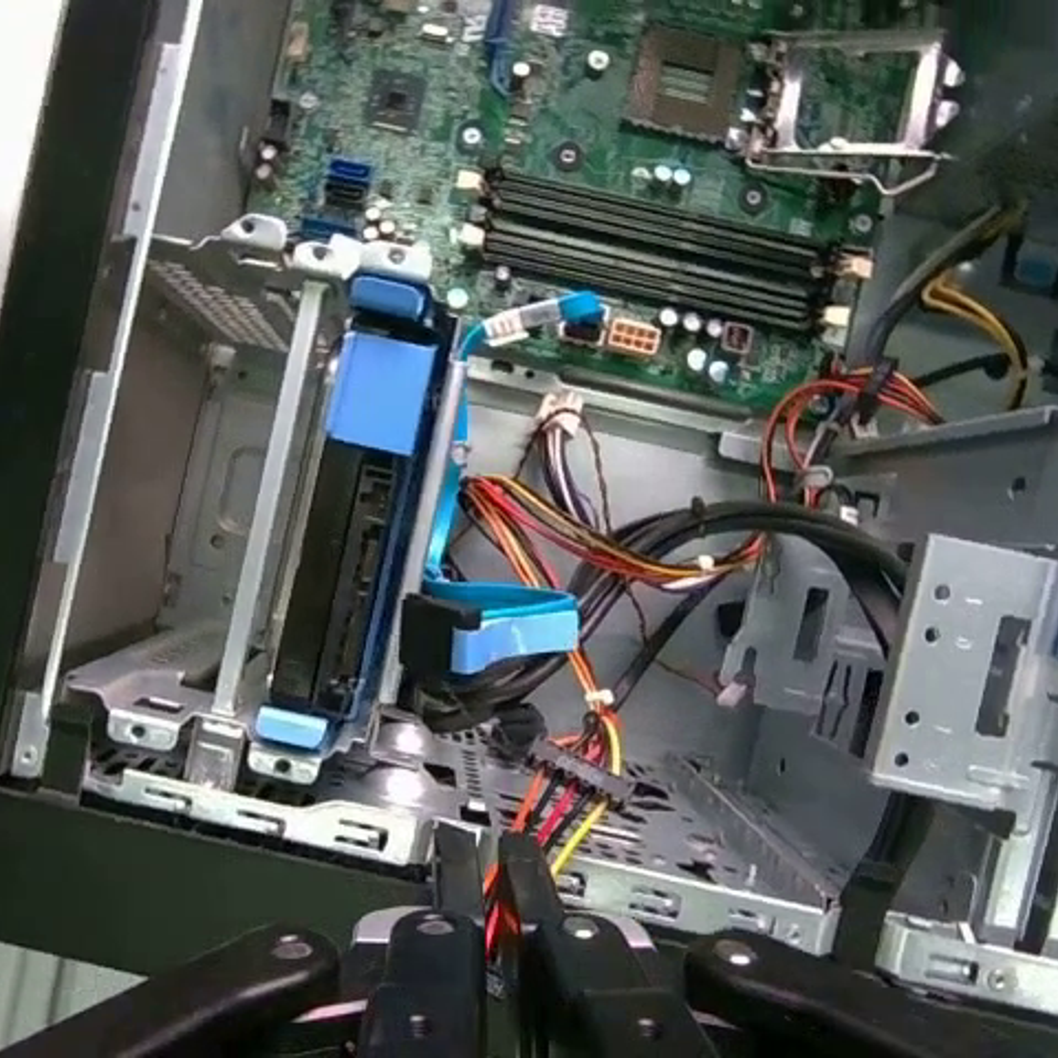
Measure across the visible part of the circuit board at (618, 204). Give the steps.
True size ≈ 25.0 cm
Opposite edges: (250, 204), (878, 204)
Size in the image = 878 - 250 = 628 px
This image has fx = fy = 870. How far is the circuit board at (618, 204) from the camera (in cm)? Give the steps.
Depth = focal length · true size / size in the image = 870 · 25.0 / 628 = 34.6 cm
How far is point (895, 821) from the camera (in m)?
0.220
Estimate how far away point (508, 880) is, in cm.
13.4
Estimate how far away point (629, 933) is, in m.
0.115
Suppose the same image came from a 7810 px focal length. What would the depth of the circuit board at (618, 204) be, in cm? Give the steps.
Depth = focal length · true size / size in the image = 7810 · 25.0 / 628 = 310.9 cm
